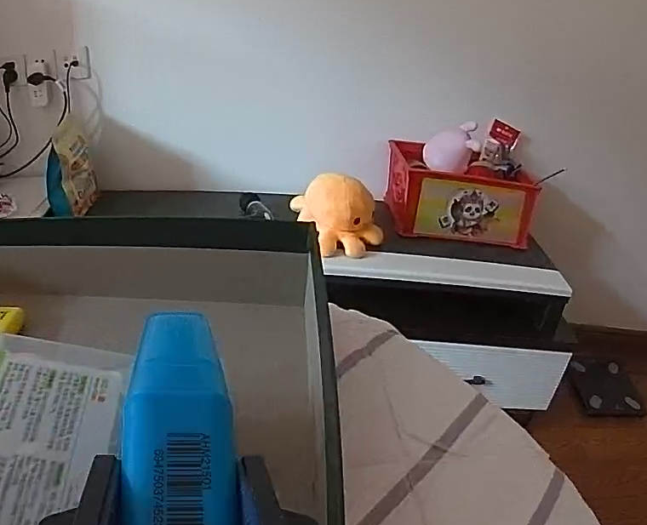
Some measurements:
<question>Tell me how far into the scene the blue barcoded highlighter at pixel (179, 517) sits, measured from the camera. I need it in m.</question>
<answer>0.088 metres, roughly.</answer>
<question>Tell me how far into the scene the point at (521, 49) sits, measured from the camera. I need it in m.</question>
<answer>1.198 metres, roughly.</answer>
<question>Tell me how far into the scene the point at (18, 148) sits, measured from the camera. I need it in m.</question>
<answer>1.179 metres, roughly.</answer>
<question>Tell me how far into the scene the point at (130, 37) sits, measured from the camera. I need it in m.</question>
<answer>1.117 metres, roughly.</answer>
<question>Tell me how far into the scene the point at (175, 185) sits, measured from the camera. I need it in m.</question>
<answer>1.299 metres, roughly.</answer>
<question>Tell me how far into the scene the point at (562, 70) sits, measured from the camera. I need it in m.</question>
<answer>1.222 metres, roughly.</answer>
